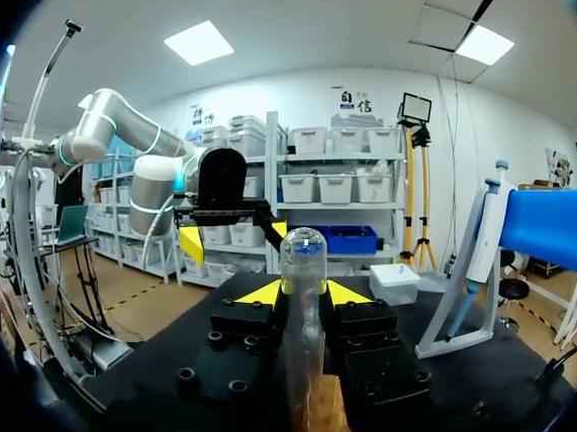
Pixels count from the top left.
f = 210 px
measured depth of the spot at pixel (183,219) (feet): 0.7
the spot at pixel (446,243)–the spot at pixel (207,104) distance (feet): 11.7
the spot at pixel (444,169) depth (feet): 6.4
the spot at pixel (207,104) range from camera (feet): 8.3
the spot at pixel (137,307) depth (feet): 5.1
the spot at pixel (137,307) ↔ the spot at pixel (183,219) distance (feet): 6.9
